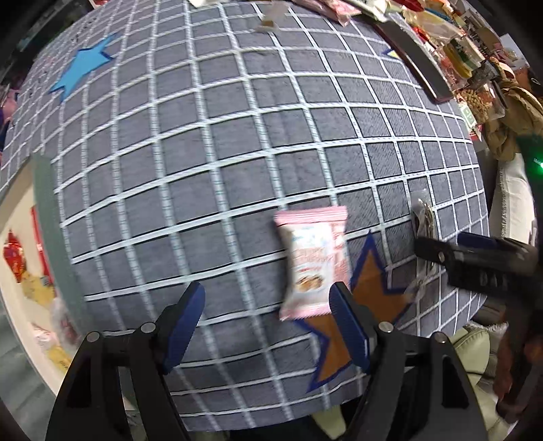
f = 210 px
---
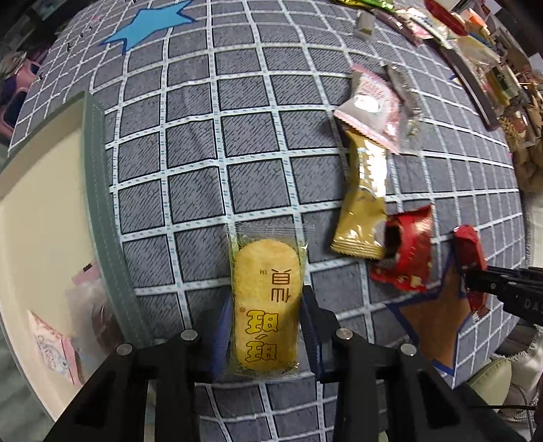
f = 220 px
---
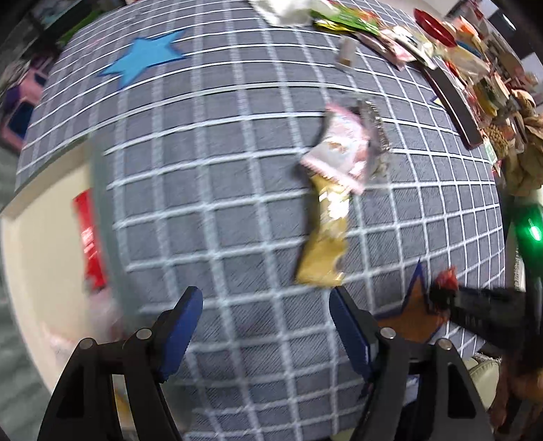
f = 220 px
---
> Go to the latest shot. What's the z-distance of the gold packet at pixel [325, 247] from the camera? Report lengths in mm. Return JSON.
{"estimate_mm": 167}
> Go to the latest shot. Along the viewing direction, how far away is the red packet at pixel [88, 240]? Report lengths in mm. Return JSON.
{"estimate_mm": 148}
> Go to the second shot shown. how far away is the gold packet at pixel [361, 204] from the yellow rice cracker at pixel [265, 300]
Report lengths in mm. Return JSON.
{"estimate_mm": 82}
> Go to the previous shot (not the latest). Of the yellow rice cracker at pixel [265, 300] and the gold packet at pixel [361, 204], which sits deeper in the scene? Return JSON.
{"estimate": "gold packet"}
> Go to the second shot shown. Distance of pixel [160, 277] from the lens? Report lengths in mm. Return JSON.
{"estimate_mm": 120}
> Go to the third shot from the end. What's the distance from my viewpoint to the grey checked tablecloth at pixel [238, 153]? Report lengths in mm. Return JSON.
{"estimate_mm": 158}
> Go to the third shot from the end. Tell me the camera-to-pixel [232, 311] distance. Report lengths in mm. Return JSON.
{"estimate_mm": 161}
